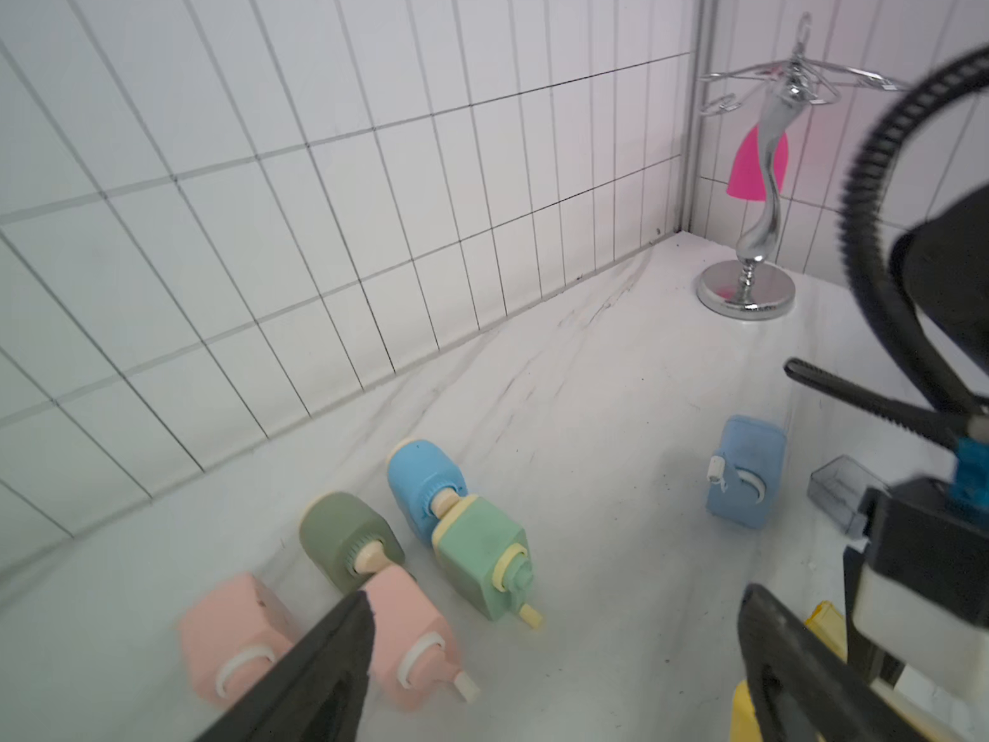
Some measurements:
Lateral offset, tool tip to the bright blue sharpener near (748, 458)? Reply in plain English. For the bright blue sharpener near (748, 458): 7.1 inches to the right.
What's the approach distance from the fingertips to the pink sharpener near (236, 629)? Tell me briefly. 5.1 inches along the approach axis.
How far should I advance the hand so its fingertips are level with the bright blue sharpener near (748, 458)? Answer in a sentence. It's 9.2 inches.
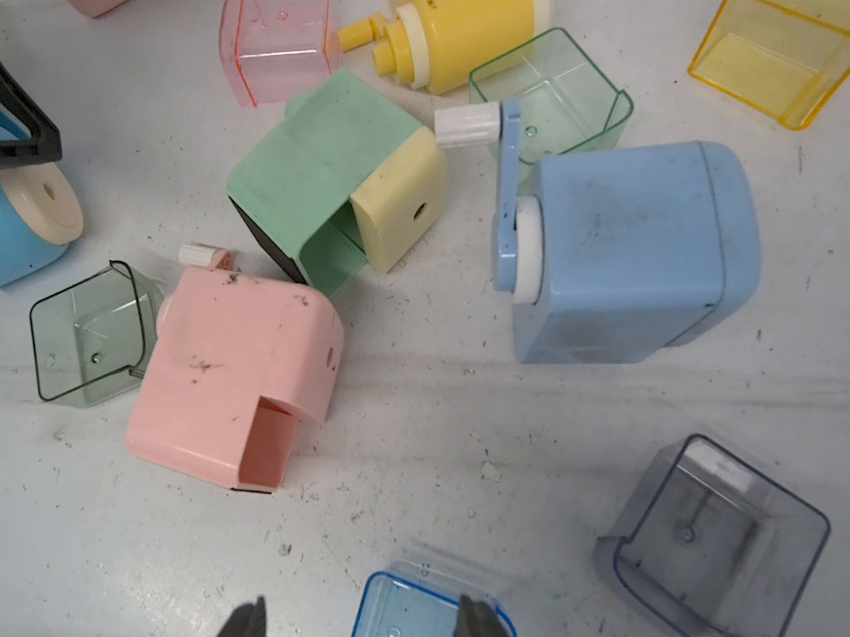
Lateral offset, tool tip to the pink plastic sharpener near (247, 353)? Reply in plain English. For the pink plastic sharpener near (247, 353): 1.7 inches to the left.
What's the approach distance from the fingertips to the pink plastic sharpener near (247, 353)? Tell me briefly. 4.0 inches along the approach axis.
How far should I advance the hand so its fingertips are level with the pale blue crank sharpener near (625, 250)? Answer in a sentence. It's 3.3 inches.
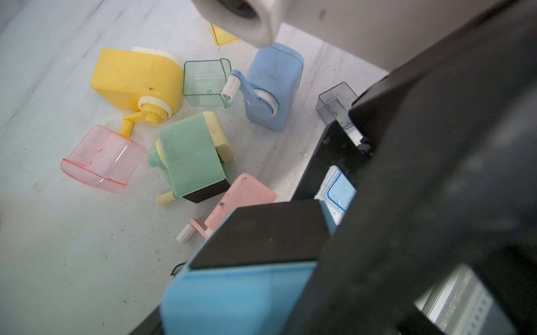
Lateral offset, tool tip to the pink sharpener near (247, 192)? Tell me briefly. For the pink sharpener near (247, 192): 1.2 inches to the left.
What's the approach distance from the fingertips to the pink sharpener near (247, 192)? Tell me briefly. 3.7 inches along the approach axis.
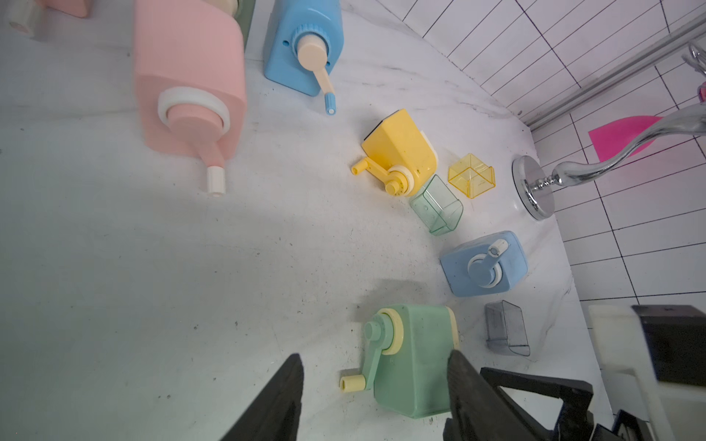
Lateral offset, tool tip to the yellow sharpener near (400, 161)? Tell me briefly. For the yellow sharpener near (400, 161): 1.6 inches to the right.
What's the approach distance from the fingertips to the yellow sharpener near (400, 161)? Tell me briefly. 8.4 inches along the approach axis.
